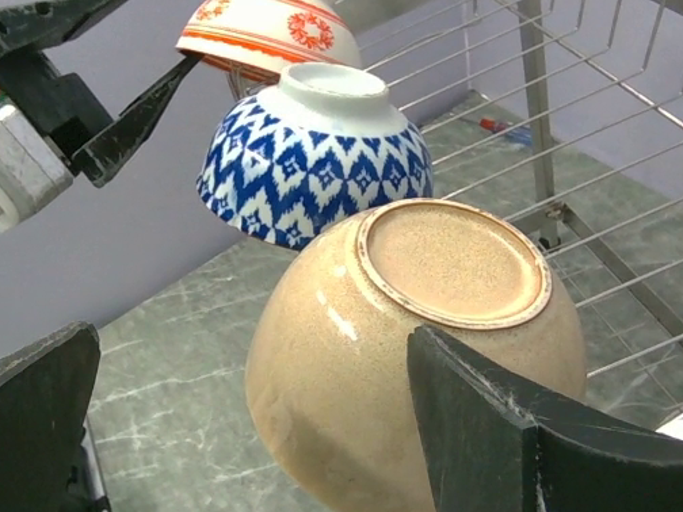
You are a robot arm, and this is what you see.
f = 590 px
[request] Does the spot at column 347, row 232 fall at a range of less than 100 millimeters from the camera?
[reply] No.
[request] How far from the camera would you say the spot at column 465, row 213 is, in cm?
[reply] 20.0 centimeters, roughly.
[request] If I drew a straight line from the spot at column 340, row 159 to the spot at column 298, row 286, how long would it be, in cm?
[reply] Around 7.4 centimeters.
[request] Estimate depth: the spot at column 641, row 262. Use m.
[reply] 0.653 meters, roughly.
